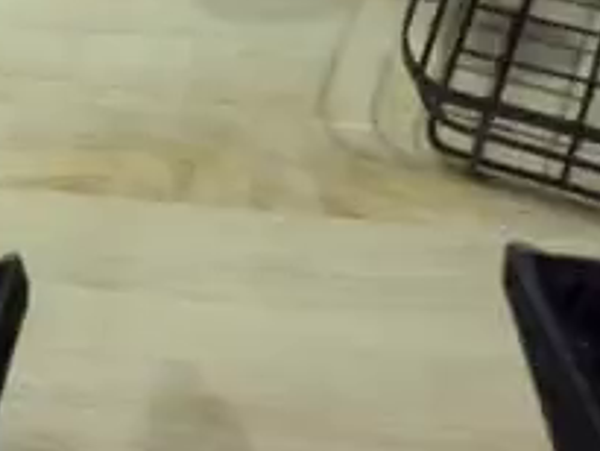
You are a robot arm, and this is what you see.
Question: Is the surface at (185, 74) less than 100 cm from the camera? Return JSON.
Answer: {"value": true}

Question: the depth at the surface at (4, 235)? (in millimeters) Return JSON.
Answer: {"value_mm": 506}

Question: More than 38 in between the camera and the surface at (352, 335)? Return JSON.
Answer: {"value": false}

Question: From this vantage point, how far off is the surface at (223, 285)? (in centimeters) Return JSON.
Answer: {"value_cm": 49.6}

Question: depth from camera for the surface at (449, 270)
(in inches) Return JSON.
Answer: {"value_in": 19.6}

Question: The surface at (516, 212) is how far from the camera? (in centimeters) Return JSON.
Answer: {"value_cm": 50.9}

